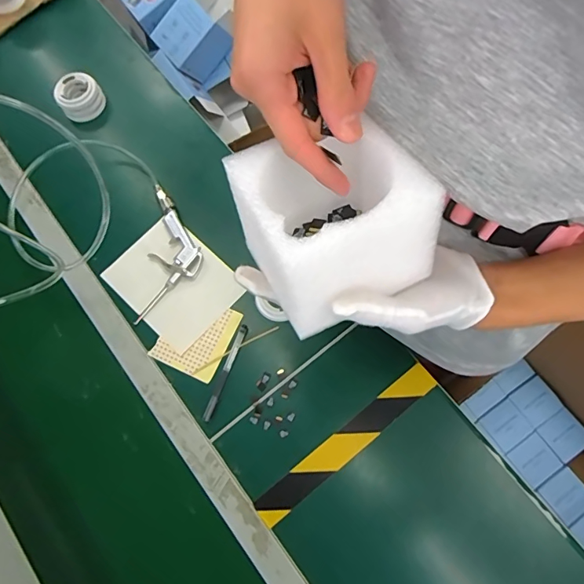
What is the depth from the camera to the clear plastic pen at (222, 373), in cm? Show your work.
Opposite edges: (244, 325), (204, 422)
Real size parallel to the image plane ~ 15.1 cm
Size in the image = sqrt((244 - 204)**2 + (422 - 325)**2) = 105 px
Focal length ~ 450 px
Depth = focal length * real size / size in the image = 450 * 15.1 / 105 = 64.7 cm
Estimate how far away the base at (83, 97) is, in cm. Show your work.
Opposite edges: (64, 75), (96, 118)
Real size parallel to the image plane ~ 9.4 cm
Size in the image = sqrt((96 - 64)**2 + (118 - 75)**2) = 54 px
Depth = focal length * real size / size in the image = 450 * 9.4 / 54 = 78.3 cm
